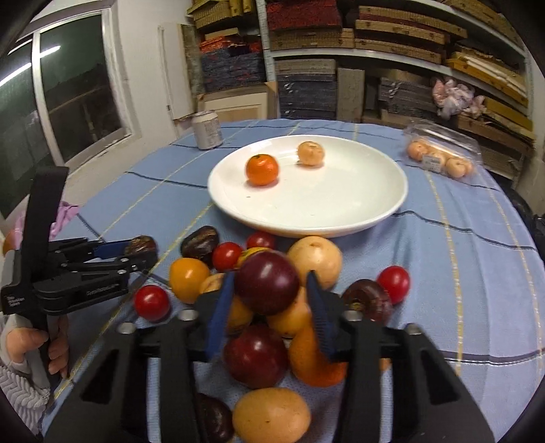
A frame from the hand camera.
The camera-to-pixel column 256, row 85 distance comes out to 1.181 metres.
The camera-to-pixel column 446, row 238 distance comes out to 0.179 metres.
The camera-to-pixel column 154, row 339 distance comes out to 0.063 metres.
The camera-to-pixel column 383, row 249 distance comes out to 0.186 metres.
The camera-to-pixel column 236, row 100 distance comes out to 1.244 metres.
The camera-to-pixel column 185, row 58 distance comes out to 1.129 metres.
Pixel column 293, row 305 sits 0.127 metres from the camera.
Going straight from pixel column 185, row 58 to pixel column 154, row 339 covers 1.796 metres.
